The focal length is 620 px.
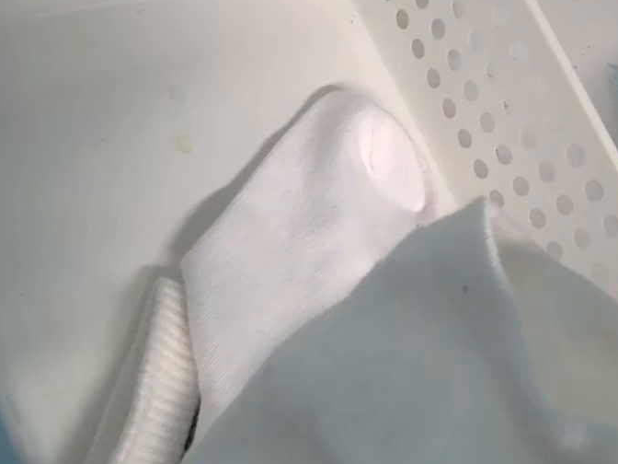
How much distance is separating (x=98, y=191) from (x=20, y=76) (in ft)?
0.145

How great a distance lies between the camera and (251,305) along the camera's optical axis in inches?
8.93

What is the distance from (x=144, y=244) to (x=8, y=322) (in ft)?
0.145

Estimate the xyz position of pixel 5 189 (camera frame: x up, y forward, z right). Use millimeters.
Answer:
(14, 212, -93)

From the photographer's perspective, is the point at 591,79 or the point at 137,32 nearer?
the point at 137,32

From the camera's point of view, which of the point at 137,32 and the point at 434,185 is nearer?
the point at 137,32

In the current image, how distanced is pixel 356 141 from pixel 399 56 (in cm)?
4.3

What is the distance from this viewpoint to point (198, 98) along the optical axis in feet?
0.812

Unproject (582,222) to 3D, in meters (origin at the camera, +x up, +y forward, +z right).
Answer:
(0.003, 0.230, 0.109)

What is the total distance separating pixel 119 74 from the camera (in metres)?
0.237

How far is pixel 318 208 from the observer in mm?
251

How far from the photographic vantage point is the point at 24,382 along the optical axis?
0.657 feet

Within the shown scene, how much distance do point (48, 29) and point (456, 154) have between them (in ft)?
0.541

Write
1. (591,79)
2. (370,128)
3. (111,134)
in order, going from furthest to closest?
(591,79), (370,128), (111,134)

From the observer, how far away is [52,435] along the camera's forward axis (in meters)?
0.198

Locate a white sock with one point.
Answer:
(497,396)

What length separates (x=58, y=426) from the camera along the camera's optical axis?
7.83 inches

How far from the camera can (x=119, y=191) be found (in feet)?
0.742
